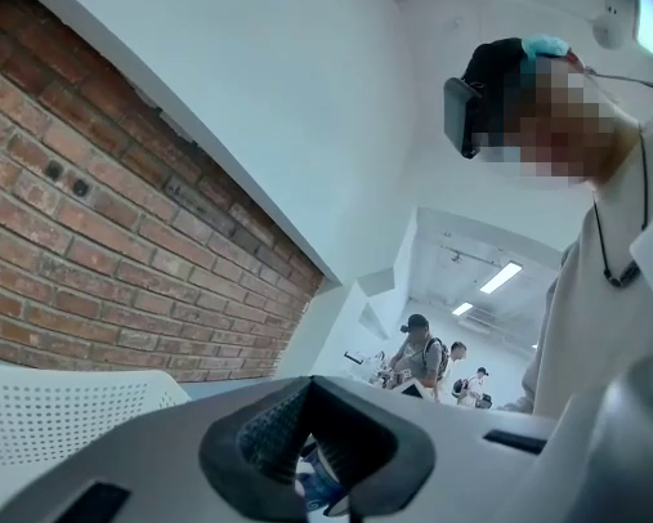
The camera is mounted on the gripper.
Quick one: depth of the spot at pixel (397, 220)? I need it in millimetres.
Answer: The estimated depth of the spot at pixel (397, 220) from the camera is 1131 millimetres.
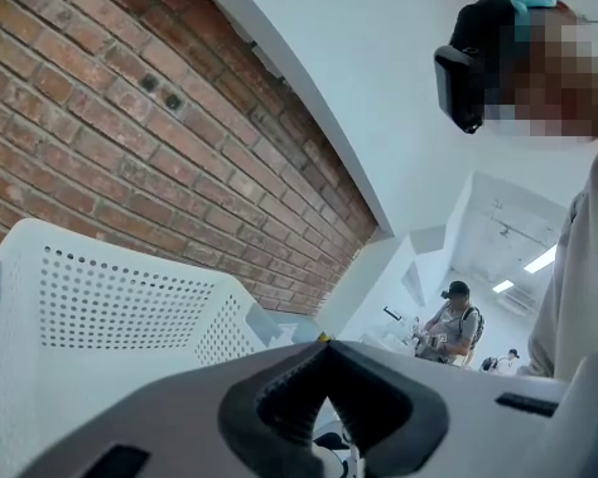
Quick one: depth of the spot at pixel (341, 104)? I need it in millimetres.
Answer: The estimated depth of the spot at pixel (341, 104) from the camera is 430 millimetres.
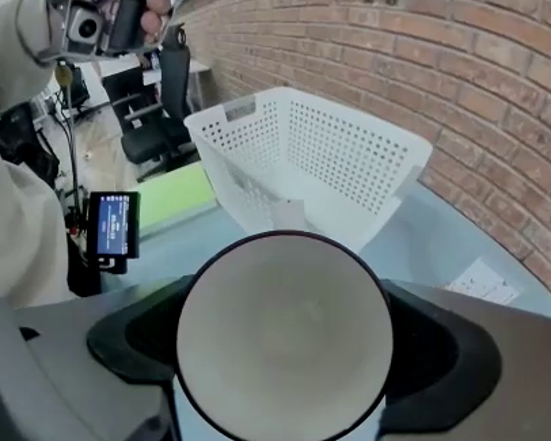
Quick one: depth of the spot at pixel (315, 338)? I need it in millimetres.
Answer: The estimated depth of the spot at pixel (315, 338) from the camera is 98 millimetres.
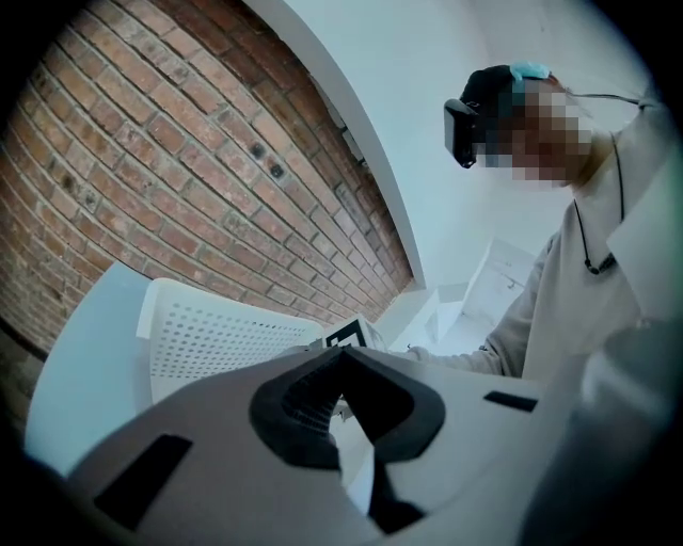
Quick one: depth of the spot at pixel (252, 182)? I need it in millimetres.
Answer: The estimated depth of the spot at pixel (252, 182) from the camera is 222 millimetres.
